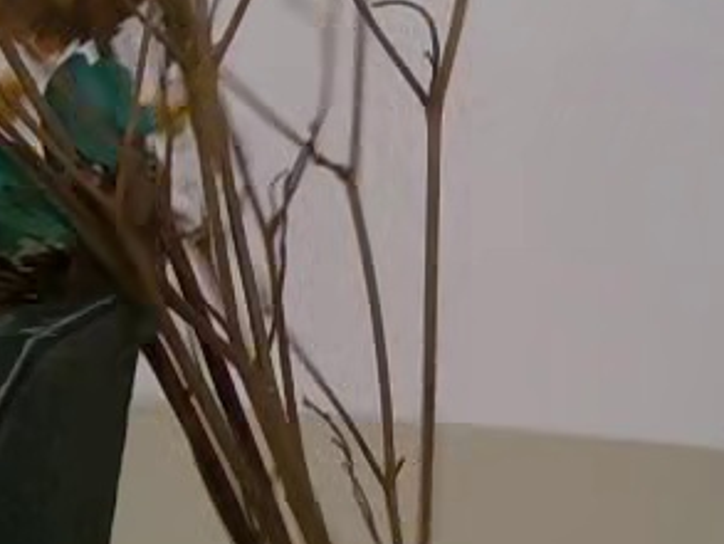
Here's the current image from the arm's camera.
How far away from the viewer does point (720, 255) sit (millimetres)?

Looks like 605 mm.

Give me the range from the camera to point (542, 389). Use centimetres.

64.5 cm, roughly.

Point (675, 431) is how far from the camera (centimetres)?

63.2 cm, roughly.

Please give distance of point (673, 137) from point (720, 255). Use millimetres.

Around 80 mm.

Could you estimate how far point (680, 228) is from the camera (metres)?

0.608 m or so.

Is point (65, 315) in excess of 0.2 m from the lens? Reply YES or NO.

NO

